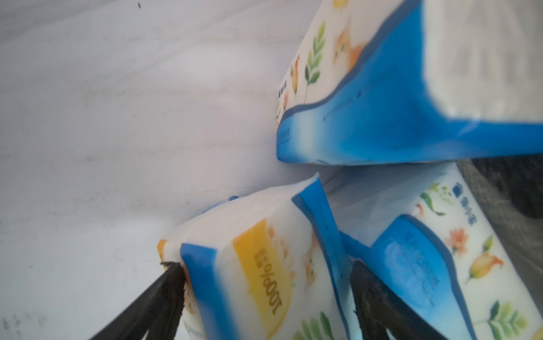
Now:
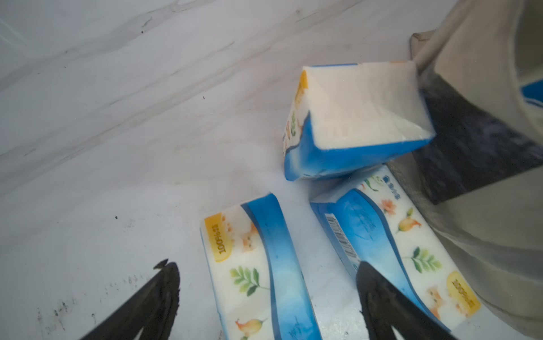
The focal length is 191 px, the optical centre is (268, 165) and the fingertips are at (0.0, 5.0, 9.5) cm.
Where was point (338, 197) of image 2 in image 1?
[376, 233]
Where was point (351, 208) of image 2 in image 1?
[401, 254]
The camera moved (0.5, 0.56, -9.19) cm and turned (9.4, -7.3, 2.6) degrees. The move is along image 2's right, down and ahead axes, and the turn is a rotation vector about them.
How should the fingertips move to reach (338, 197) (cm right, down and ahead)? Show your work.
Match in image 1: (376, 233)
Lens distortion: small
With the camera's turn undone = (376, 233) rotated by (-9.4, 7.3, -2.6) degrees = (426, 273)
Shift in x = 426 - 338 = 88 px
Pixels from centre = 426 - 268 = 158 px
Depth = (focal length * move right - pixels from centre * move ahead) / shift = (191 * 0.5 - 158 * (-9.19)) / 88 = (95.5 - (-1452.02)) / 88 = 1547.52 / 88 = 17.6 cm
Right of the camera ~ 6.4 cm
Down from the camera ~ 2.8 cm
Offset = (right, down, depth) - fingertips = (6.4, 2.8, 17.6) - (0.0, 5.0, 9.5) = (6.4, -2.2, 8.1) cm
Between the fingers? no
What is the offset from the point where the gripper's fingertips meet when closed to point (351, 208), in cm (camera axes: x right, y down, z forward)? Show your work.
Match in image 1: (401, 254)
Lens distortion: small
With the camera's turn undone = (401, 254) rotated by (-9.4, 7.3, -2.6) degrees = (464, 301)
Shift in x = 464 - 351 = 113 px
Pixels from centre = 464 - 268 = 196 px
Depth = (focal length * move right - pixels from centre * move ahead) / shift = (191 * 0.5 - 196 * (-9.19)) / 113 = (95.5 - (-1801.24)) / 113 = 1896.74 / 113 = 16.8 cm
Right of the camera ~ 7.3 cm
Down from the camera ~ 3.5 cm
Offset = (right, down, depth) - fingertips = (7.3, 3.5, 16.8) - (0.0, 5.0, 9.5) = (7.3, -1.5, 7.3) cm
Between the fingers? no
